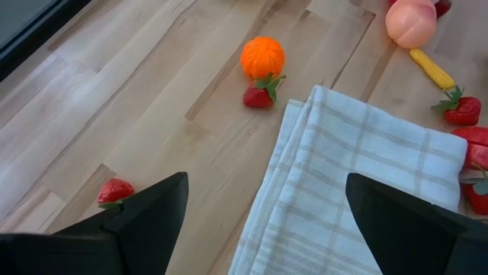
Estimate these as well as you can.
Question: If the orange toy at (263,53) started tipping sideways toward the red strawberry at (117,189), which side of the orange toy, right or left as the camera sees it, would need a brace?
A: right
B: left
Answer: B

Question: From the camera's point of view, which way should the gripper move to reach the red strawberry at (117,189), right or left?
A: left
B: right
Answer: A

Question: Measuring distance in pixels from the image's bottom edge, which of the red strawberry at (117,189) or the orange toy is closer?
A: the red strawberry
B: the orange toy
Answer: A

